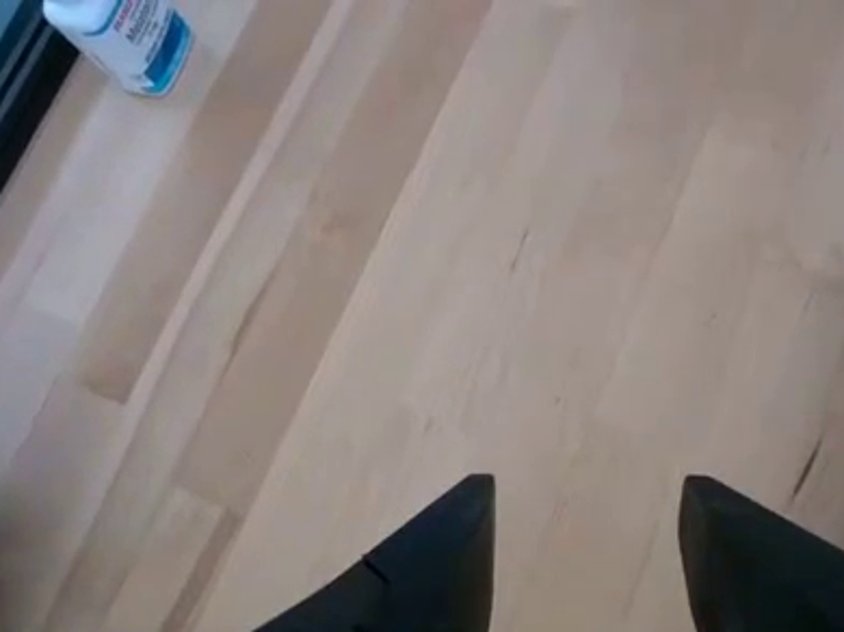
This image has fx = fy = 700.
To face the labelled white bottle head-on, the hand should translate 22.7 cm left and 11.3 cm up.
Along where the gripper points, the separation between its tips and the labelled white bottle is 32.8 cm.
